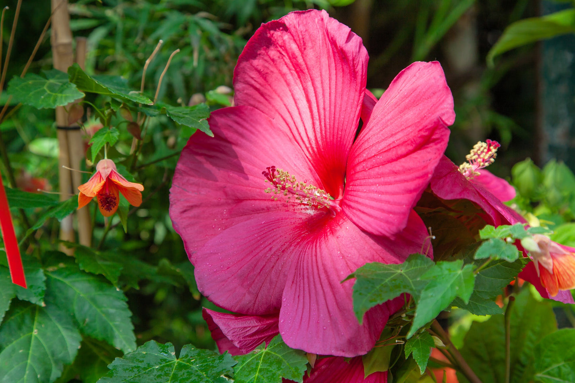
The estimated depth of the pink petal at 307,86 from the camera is 40.9 cm.
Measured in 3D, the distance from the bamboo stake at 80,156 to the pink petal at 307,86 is 20.7 cm.
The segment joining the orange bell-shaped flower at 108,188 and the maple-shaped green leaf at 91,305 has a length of 8.7 cm.
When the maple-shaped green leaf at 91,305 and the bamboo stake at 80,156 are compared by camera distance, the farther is the bamboo stake.
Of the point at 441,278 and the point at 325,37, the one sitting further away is the point at 325,37.
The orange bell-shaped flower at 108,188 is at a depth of 39.7 cm.
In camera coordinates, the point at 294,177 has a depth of 40.8 cm.
